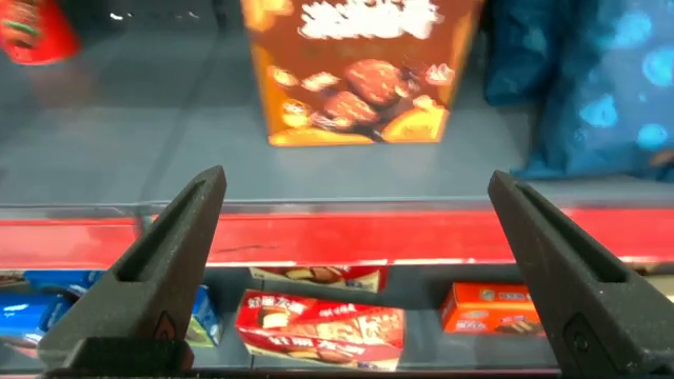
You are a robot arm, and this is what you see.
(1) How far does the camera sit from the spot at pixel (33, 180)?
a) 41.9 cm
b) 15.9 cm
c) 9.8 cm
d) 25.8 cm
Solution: d
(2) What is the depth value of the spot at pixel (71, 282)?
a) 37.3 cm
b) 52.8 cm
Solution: b
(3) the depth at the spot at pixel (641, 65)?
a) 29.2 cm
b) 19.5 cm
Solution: b
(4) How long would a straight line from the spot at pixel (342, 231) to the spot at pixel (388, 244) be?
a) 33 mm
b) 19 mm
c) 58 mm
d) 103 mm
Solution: a
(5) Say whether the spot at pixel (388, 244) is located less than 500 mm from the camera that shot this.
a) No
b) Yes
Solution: b
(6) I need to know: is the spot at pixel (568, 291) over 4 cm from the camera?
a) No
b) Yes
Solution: b
